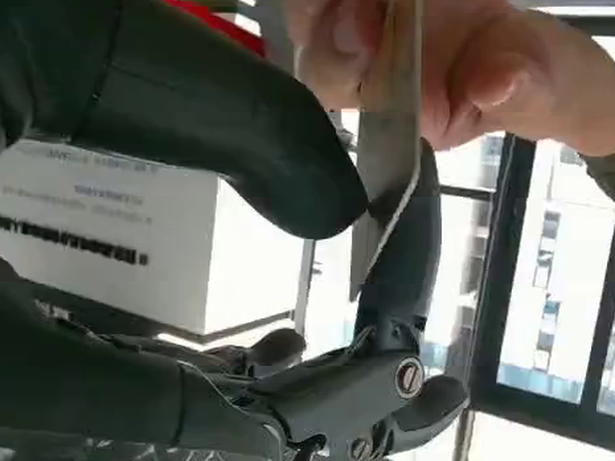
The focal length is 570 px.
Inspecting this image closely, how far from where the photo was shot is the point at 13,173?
12.541 ft

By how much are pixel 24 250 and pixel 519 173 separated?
3.105 meters

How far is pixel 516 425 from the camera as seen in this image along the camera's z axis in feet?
10.825

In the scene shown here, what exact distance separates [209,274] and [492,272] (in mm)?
1626

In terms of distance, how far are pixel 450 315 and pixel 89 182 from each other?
2317 mm

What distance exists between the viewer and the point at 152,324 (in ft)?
10.842

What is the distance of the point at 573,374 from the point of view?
3175mm

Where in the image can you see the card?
[390, 135]

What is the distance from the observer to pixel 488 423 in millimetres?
3392

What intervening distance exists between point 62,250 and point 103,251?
33.7 cm

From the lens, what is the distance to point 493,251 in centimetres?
329.1

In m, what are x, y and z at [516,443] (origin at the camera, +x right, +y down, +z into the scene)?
(1.261, 1.288, 3.308)

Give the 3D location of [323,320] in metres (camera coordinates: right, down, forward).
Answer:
(0.117, 0.619, 3.939)

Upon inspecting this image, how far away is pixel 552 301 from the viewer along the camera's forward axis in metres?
3.237

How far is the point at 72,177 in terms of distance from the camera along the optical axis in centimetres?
359.6
